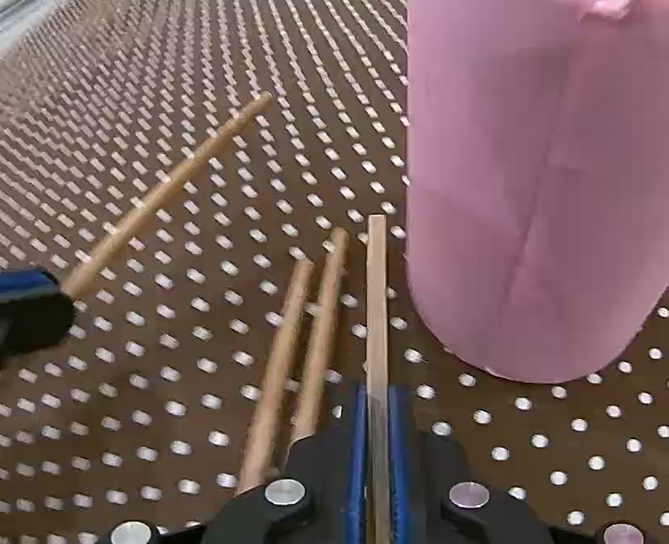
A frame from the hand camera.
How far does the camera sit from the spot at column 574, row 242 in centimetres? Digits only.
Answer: 8.5
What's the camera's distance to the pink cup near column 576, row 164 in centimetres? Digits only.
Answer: 7.1
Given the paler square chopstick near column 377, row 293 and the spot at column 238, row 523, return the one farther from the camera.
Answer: paler square chopstick near column 377, row 293
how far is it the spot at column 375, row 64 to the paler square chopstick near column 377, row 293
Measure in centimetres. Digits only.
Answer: 14.5
